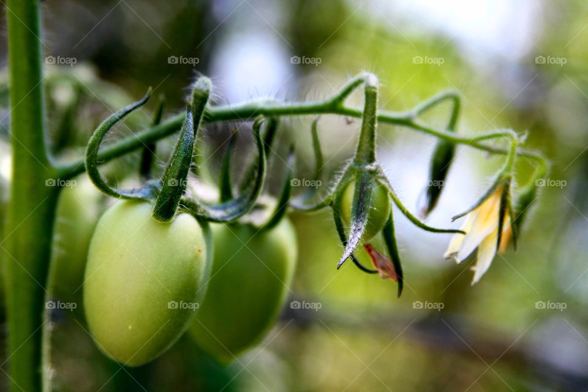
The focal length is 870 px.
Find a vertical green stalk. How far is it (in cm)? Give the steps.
Position in the image: (368, 124)
Opposite edges: (364, 164), (372, 75)
Apparent size = √((372 − 364)² + (164 − 75)²) = 89 px
True size ≈ 2.1 cm
Depth = focal length × true size / apparent size = 870 × 2.1 / 89 = 20.5 cm
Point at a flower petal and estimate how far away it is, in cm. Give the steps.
Position in the image: (481, 225)
Opposite edges: (460, 261), (501, 187)
Apparent size = √((501 − 460)² + (261 − 187)²) = 85 px
True size ≈ 2.2 cm
Depth = focal length × true size / apparent size = 870 × 2.2 / 85 = 22.5 cm
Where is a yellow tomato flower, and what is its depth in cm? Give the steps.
Position in the image: (482, 233)
Opposite edges: (471, 282), (506, 187)
Apparent size = √((506 − 471)² + (282 − 187)²) = 101 px
True size ≈ 2.6 cm
Depth = focal length × true size / apparent size = 870 × 2.6 / 101 = 22.4 cm
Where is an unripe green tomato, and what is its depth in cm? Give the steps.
Position in the image: (144, 281)
Opposite edges: (123, 362), (150, 205)
Apparent size = √((150 − 123)² + (362 − 205)²) = 159 px
True size ≈ 3.7 cm
Depth = focal length × true size / apparent size = 870 × 3.7 / 159 = 20.2 cm
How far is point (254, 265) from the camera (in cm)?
23.4
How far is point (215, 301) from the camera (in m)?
0.23
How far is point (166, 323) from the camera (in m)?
0.21
